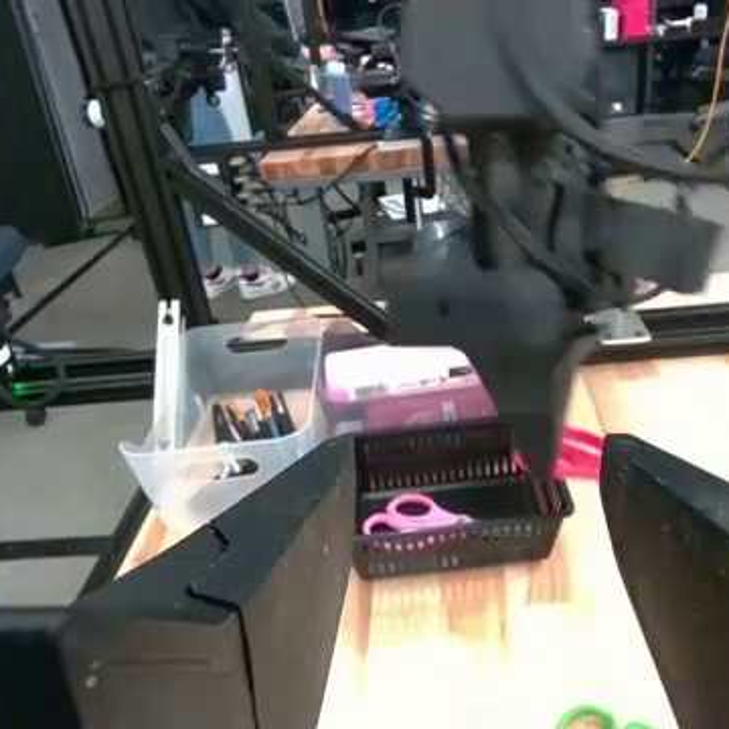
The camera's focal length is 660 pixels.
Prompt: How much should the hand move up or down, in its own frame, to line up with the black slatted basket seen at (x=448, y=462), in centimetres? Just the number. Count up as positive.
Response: -20

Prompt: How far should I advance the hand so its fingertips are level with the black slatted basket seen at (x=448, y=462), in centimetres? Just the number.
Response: 35

